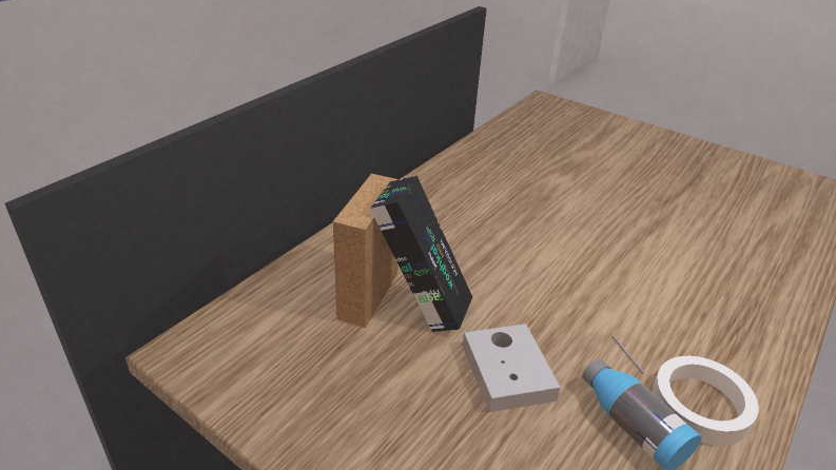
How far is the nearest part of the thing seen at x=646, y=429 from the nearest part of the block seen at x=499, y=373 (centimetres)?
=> about 3.1 cm
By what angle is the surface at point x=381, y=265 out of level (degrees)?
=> about 90°
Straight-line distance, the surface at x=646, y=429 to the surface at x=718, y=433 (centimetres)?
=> about 8.4 cm
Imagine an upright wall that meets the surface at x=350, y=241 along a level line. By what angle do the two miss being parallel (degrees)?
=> about 0°
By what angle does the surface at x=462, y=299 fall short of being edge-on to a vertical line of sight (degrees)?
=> about 27°
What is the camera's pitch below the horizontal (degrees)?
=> about 37°
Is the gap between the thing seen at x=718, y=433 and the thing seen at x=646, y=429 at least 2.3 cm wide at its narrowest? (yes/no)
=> no
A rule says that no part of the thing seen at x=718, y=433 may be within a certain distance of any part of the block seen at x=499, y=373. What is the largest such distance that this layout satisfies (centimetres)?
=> about 10.7 cm
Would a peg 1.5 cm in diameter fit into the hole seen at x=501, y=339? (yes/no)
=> yes
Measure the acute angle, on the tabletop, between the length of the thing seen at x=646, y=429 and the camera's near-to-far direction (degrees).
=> about 34°
